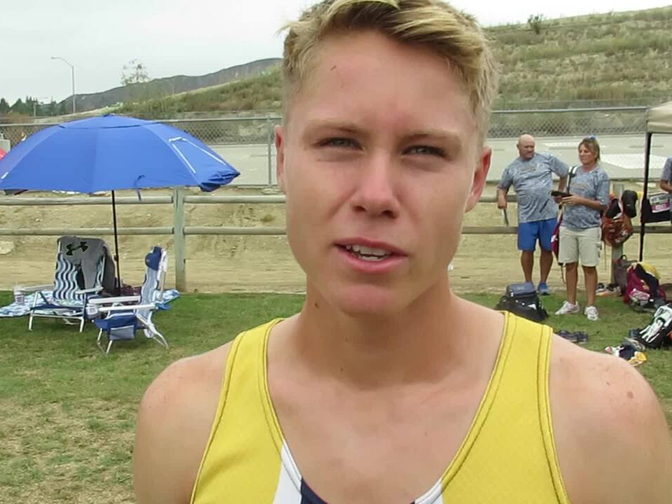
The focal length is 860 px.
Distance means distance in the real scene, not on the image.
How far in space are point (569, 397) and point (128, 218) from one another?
15.0m

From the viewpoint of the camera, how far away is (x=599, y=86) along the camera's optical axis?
36.6 m

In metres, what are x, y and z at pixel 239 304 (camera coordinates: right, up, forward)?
(-1.03, -0.57, 9.19)

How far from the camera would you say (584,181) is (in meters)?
8.41

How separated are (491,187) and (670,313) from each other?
7.48 metres

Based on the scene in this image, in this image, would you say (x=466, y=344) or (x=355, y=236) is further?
(x=466, y=344)

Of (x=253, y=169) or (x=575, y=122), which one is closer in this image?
(x=253, y=169)

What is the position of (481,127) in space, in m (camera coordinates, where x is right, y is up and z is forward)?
(0.19, 0.17, 1.14)

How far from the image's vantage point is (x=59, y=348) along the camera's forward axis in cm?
744

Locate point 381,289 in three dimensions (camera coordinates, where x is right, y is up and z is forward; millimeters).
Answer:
(55, -45, 1033)

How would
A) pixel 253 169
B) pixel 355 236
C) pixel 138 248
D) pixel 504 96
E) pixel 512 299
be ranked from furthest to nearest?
pixel 504 96 → pixel 253 169 → pixel 138 248 → pixel 512 299 → pixel 355 236

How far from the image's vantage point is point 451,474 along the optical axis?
43.6 inches

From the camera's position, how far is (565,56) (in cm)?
4275

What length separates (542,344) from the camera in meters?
1.21

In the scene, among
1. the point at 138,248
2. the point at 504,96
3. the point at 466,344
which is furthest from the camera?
the point at 504,96

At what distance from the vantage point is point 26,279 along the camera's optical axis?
38.1 ft

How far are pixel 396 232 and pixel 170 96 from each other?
3776 centimetres

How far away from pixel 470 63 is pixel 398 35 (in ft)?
0.33

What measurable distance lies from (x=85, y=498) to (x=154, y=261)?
12.9 feet

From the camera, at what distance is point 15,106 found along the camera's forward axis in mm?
58346

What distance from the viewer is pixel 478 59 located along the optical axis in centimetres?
108

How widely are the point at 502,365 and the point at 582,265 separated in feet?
25.4

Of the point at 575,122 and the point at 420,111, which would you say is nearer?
the point at 420,111
